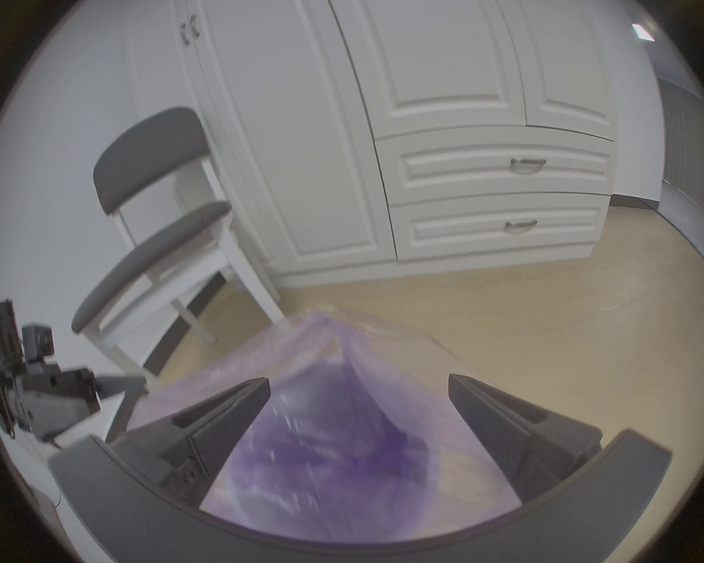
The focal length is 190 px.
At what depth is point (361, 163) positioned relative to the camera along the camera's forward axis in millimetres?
453

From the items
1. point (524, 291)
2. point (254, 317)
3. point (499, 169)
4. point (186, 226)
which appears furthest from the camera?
point (254, 317)

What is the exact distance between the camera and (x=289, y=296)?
0.780m

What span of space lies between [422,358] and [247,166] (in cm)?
71.2

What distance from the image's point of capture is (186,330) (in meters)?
0.777

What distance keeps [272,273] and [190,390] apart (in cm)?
54.2

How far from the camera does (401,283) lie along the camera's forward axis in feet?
2.175

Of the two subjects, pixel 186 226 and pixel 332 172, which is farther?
pixel 332 172

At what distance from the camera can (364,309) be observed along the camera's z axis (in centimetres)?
61.3

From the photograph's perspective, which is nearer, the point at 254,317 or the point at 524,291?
the point at 524,291

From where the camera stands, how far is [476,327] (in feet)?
1.455

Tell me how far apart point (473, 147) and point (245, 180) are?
25.40 inches

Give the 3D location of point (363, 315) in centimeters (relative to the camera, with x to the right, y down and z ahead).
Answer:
(3.4, 10.4, 59.0)

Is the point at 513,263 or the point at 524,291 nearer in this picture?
the point at 524,291

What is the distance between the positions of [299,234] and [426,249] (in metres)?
0.413

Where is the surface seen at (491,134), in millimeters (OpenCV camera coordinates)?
(336, -356, 335)

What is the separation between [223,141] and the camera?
439 mm

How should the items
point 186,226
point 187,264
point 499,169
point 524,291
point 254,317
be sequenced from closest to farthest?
point 186,226 → point 187,264 → point 499,169 → point 524,291 → point 254,317

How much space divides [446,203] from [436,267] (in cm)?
22.7

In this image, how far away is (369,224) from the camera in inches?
22.16

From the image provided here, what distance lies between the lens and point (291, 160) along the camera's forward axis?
47.0 centimetres

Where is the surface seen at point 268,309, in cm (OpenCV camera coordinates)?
(-16.1, 5.4, 35.4)

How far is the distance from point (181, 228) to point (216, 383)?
538mm
